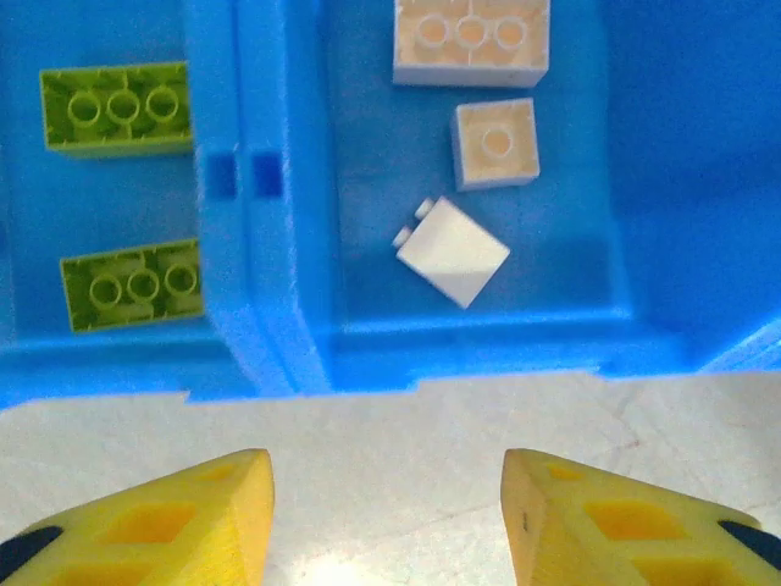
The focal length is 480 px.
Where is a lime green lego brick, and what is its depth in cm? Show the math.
Location: (144, 283)
Opposite edges: (128, 249), (138, 324)
Span in the image = sqrt((138 - 128)**2 + (324 - 249)**2) = 76 px
Real span ~ 3.2 cm
Distance = focal length * real span / span in the image = 480 * 3.2 / 76 = 20.2 cm
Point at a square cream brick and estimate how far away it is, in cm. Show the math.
Location: (494, 133)
Opposite edges: (453, 148), (536, 140)
Span in the image = sqrt((536 - 453)**2 + (148 - 140)**2) = 83 px
Real span ~ 3.5 cm
Distance = focal length * real span / span in the image = 480 * 3.5 / 83 = 20.2 cm
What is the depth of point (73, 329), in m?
0.198
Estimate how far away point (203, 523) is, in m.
0.064
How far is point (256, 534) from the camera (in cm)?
8.3
